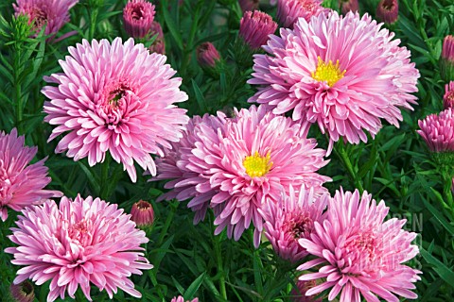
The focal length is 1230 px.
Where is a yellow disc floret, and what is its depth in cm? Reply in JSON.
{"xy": [327, 73], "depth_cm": 35.0}
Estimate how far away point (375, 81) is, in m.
0.344
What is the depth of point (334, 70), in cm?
35.1
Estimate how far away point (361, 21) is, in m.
0.357
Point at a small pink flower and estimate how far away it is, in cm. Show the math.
Position in the image: (115, 104)
Endpoints: (45, 79), (183, 128)
Span in the image = √((183 − 45)² + (128 − 79)²) = 146 px
Actual span ≈ 4.0 cm
Distance = focal length × actual span ÷ span in the image = 1230 × 4.0 ÷ 146 = 33.7 cm
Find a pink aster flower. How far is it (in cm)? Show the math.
Position in the image: (337, 75)
Endpoints: (253, 66), (414, 85)
Span in the image = √((414 − 253)² + (85 − 66)²) = 162 px
Actual span ≈ 4.6 cm
Distance = focal length × actual span ÷ span in the image = 1230 × 4.6 ÷ 162 = 34.9 cm
